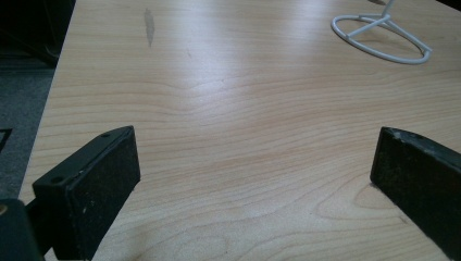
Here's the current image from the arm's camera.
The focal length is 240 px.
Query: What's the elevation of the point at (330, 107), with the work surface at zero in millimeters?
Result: 0
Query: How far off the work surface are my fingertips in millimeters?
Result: 39
